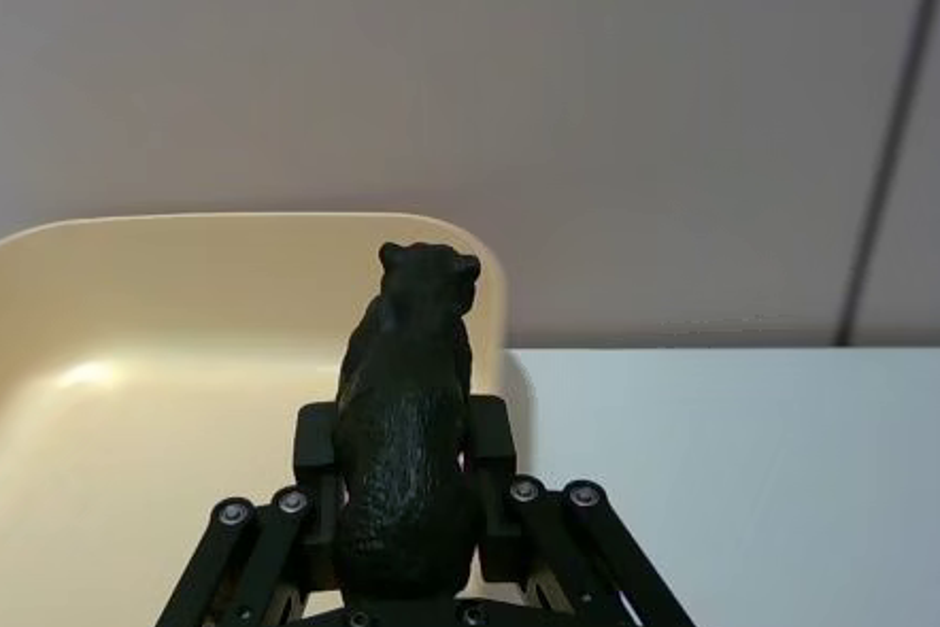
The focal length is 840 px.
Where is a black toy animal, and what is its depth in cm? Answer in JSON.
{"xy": [407, 538], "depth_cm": 14.1}
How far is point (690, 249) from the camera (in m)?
0.35
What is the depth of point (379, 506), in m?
0.14
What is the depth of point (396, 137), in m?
0.33
